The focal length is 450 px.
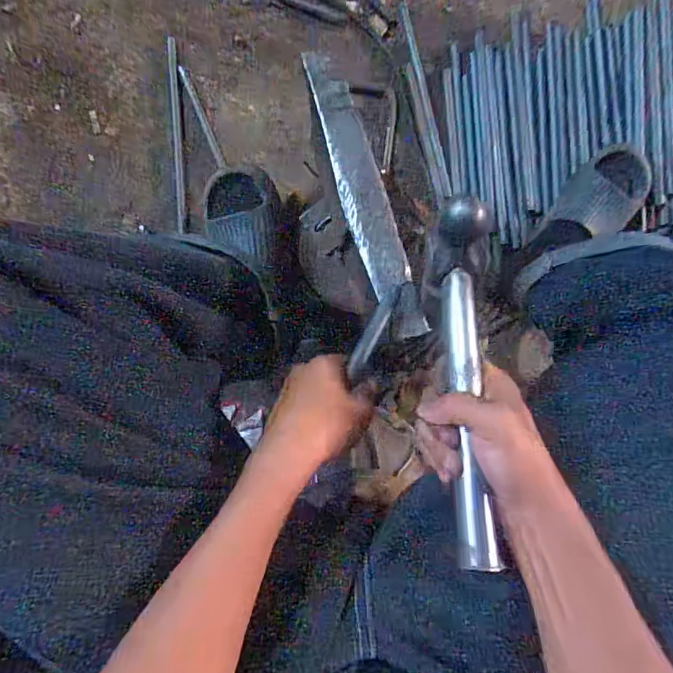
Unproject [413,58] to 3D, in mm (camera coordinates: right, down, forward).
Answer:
(134, -482, 788)

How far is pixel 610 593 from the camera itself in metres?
0.288

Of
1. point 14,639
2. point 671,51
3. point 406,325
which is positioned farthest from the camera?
point 671,51

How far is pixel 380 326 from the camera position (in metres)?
0.416

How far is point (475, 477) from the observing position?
12.43 inches

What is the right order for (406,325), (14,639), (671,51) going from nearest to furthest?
(14,639), (406,325), (671,51)

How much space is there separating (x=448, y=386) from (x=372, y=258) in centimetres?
16.6

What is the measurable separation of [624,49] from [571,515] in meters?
0.786

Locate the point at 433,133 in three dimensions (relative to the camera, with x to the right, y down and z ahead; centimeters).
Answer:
(16.9, -35.4, 79.2)

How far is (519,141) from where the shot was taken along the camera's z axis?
0.772 meters

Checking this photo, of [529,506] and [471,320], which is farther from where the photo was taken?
[471,320]

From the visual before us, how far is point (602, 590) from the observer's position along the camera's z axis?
0.290 m

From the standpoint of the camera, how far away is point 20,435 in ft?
1.052

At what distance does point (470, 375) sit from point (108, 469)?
293 millimetres

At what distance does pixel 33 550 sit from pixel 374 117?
2.509ft

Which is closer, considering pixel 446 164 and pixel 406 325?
pixel 406 325

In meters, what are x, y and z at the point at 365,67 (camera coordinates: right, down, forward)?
(0.049, -0.462, 0.781)

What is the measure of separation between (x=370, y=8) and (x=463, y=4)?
0.527 ft

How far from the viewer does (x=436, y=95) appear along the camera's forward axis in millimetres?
792

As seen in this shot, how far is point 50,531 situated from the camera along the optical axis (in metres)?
0.315

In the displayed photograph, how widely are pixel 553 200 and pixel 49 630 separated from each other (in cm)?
82.8

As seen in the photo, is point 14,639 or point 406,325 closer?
point 14,639

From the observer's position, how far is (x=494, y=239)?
0.793 meters
